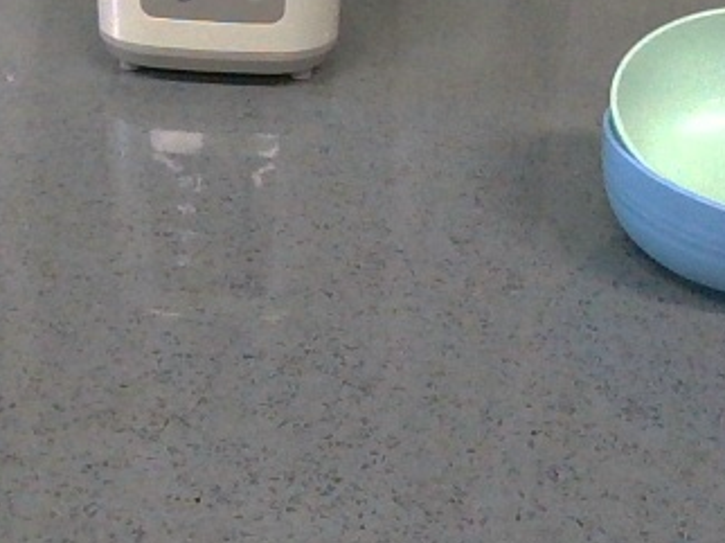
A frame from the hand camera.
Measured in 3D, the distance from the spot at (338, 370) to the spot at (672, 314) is 5.8 inches.
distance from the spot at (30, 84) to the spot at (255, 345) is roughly 11.3 inches
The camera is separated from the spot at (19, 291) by 14.0 inches.
